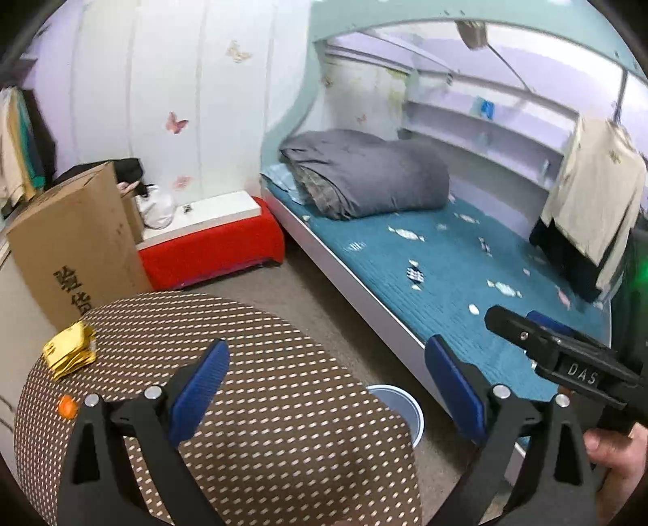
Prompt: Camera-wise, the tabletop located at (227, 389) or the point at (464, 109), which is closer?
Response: It looks like the tabletop located at (227, 389) is nearer.

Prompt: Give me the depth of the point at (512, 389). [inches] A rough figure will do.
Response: The depth is 19 in.

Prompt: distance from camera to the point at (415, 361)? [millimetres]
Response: I'd say 681 mm.

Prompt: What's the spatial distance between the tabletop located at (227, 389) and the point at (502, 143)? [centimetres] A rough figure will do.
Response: Best guess: 172 cm.

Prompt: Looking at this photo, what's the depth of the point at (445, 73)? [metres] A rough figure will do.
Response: Its depth is about 1.20 m.

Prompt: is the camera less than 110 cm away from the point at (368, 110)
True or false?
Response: false

